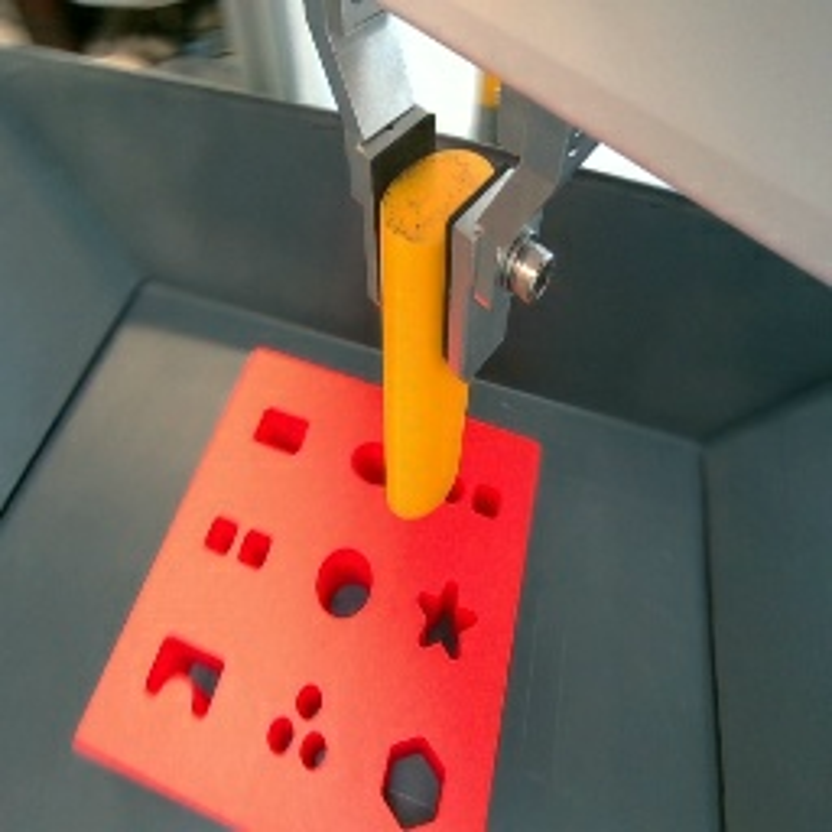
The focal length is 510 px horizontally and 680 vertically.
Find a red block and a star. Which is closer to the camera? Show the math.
Red block: pixel (297, 651), depth ≈ 30.2 cm
Star: pixel (446, 622), depth ≈ 34.0 cm
Depths: 30.2 < 34.0
Answer: red block
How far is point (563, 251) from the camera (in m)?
0.38
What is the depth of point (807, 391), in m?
0.37
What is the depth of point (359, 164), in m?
0.12
